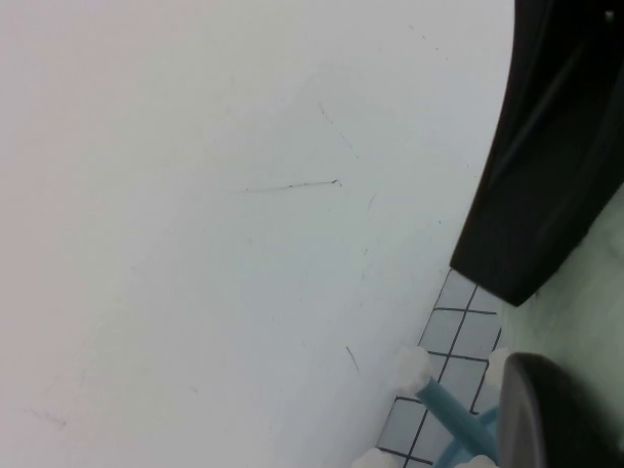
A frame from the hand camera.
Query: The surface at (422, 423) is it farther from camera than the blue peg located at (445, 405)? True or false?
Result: True
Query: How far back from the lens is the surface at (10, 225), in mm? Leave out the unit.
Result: 381
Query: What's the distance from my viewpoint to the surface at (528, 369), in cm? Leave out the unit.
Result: 10.3
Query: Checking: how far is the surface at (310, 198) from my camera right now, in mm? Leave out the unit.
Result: 559
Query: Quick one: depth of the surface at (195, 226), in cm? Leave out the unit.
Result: 47.3
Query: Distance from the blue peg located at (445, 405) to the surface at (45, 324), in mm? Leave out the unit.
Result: 265
